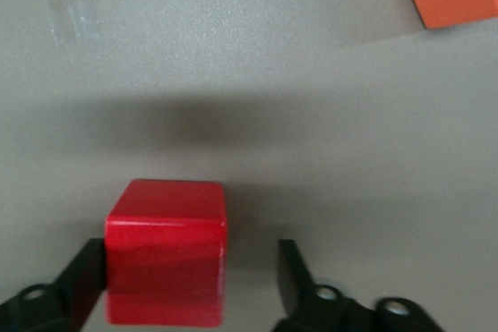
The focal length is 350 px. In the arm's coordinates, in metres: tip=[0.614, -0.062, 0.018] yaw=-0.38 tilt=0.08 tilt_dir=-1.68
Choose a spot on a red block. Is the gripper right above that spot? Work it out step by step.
Red block: pixel (165, 266)
Spot straight below the gripper: (192, 252)
Error right in the image: about -0.010 m
Error up in the image: about 0.006 m (measured parallel to the ground, though from here the point appears below the landing spot)
Image right, in the arm's axes = (cos(yaw), sin(yaw)) = (cos(-0.38), sin(-0.38)) = (0.929, -0.371)
Image up, in the arm's axes = (-sin(yaw), cos(yaw)) = (0.371, 0.929)
Move = error right * image right + error up * image up = -0.010 * (0.929, -0.371) + 0.006 * (0.371, 0.929) = (-0.007, 0.009) m
New position = tip + move = (0.614, -0.062) + (-0.007, 0.009) = (0.607, -0.053) m
Distance to move = sqrt((-0.007)^2 + 0.009^2) = 0.011 m
Lined up (within 0.02 m)? 0.011 < 0.02, so yes
